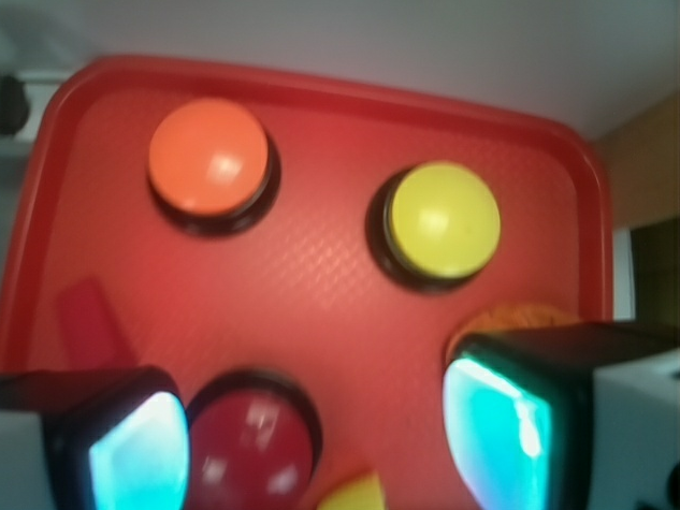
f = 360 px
From the lens, pixel (208, 348) is about twenty-two centimetres away.
Along the camera's viewing axis, pixel (515, 37) is twenty centimetres out.
Taking depth into account, pixel (515, 37) and pixel (247, 107) are eighteen centimetres apart.
The z-distance from the camera to pixel (145, 15) is twenty centimetres.
The distance of pixel (34, 243) from pixel (464, 253) is about twenty-seven centimetres.
The camera is separated from pixel (34, 243) by twenty-one centimetres.
